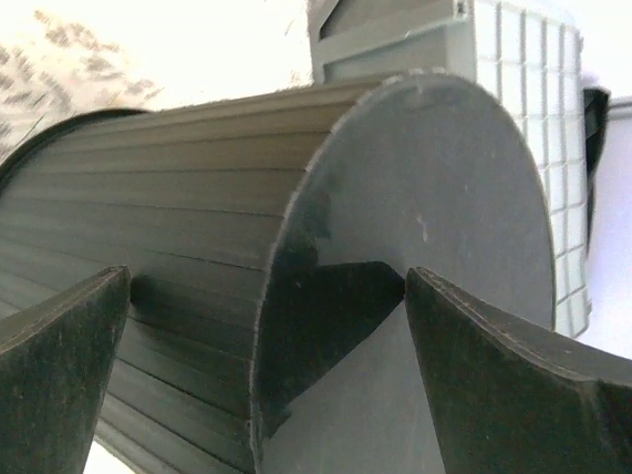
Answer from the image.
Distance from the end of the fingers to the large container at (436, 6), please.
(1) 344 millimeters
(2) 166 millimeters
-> 1
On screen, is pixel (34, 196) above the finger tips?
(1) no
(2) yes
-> 2
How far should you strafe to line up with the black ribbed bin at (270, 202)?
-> Right 1 millimeter.
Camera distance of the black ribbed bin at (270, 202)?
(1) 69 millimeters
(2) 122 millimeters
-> 2
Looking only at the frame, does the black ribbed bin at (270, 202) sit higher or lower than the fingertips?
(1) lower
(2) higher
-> 2
